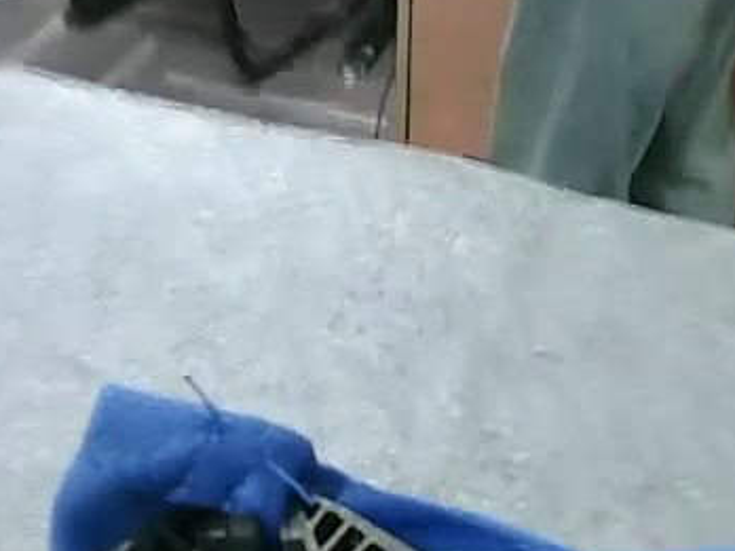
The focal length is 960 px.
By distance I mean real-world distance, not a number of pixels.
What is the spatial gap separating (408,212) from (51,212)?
0.605ft

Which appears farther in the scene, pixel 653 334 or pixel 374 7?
pixel 374 7

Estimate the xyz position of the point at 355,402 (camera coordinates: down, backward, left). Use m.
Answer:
(0.054, -0.411, 0.005)

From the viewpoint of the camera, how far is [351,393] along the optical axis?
0.413 metres

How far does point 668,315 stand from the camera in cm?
44.4

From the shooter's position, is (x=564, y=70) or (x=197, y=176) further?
(x=564, y=70)

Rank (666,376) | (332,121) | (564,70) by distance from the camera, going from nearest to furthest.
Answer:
(666,376) → (564,70) → (332,121)

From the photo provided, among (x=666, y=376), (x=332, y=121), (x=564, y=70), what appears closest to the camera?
(x=666, y=376)

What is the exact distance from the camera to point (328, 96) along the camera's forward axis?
1.812m

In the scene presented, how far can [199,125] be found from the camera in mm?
538

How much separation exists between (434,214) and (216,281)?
115 millimetres

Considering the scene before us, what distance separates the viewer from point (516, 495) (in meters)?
0.380

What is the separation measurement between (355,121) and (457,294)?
1348mm

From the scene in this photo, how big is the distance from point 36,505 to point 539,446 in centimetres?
20.6

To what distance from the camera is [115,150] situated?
52.5cm

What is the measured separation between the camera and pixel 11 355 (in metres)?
0.429

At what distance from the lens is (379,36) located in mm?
1923

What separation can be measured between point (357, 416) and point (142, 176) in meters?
0.194

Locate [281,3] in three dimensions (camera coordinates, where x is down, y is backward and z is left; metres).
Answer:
(-0.553, -1.992, 0.176)

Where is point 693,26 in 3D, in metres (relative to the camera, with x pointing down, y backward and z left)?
(-0.229, -0.931, -0.300)

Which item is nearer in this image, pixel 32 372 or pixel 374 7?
pixel 32 372

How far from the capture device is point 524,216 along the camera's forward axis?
1.599 feet

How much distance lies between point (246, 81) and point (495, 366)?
150.8cm
